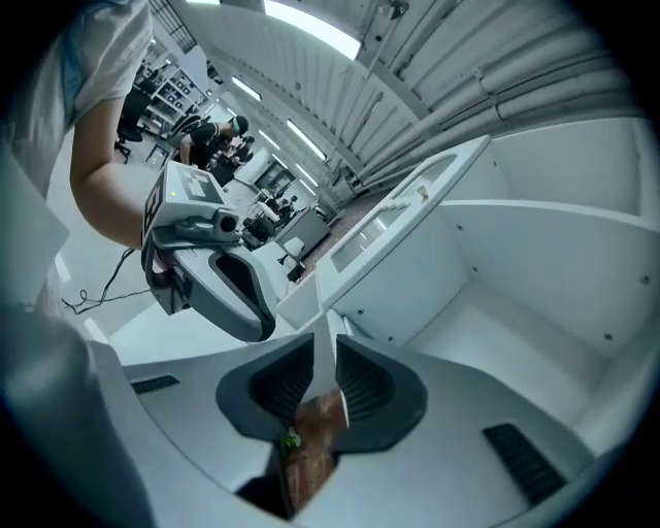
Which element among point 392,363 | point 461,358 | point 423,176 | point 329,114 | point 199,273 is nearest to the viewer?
point 392,363

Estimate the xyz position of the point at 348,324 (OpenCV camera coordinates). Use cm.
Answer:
(3.6, 11.9, 27.7)

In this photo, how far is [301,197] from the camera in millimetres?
3993

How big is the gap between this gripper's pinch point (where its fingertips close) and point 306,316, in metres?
0.537

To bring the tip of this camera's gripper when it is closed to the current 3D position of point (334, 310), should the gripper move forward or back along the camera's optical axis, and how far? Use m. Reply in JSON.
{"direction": "forward", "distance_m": 0.194}

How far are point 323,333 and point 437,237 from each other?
0.323 metres

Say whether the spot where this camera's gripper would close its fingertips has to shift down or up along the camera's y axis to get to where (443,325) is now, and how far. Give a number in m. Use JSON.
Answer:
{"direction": "down", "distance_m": 0.107}

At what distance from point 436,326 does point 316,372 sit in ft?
1.096

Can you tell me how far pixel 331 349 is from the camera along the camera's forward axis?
33.8 cm

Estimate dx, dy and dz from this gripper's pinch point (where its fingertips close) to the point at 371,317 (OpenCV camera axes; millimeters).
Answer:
(101, 70, 215)

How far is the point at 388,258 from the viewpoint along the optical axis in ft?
0.950

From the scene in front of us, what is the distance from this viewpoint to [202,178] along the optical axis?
0.136 m

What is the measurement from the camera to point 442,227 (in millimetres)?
287

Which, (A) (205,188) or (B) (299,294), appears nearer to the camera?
(A) (205,188)

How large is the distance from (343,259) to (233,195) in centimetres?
425.5

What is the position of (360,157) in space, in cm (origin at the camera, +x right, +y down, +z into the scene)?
(59.6, -193.9, 258.5)

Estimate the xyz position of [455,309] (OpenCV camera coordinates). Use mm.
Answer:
(317, 124, 318)

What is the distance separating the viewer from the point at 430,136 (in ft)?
3.348

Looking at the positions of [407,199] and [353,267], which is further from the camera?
[407,199]

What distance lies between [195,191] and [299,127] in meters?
4.006

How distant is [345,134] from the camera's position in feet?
7.431

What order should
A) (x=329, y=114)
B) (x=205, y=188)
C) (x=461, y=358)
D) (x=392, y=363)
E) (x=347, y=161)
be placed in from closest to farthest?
(x=392, y=363) → (x=205, y=188) → (x=461, y=358) → (x=329, y=114) → (x=347, y=161)

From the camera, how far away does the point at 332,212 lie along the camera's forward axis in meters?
3.203

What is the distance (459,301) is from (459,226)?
0.200 m

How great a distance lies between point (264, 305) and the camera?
0.125 metres

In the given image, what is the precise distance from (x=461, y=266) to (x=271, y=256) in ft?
5.698
